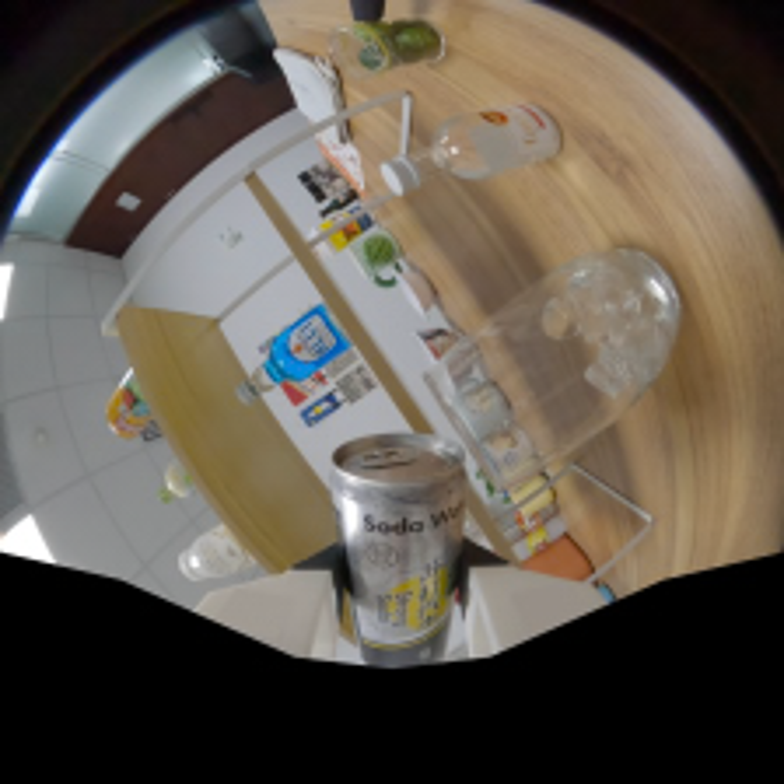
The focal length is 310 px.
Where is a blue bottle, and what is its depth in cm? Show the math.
Pixel: (313, 337)
Edges: (288, 330), (317, 370)
Span in pixels = sqrt((317 - 288)^2 + (370 - 330)^2) = 49 px
Real span ≈ 3.4 cm
Depth = focal length * real span / span in pixels = 310 * 3.4 / 49 = 21.5 cm
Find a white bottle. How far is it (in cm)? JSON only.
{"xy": [477, 145], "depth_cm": 9.4}
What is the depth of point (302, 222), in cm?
189.0
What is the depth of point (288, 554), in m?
0.24
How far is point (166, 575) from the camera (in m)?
1.12
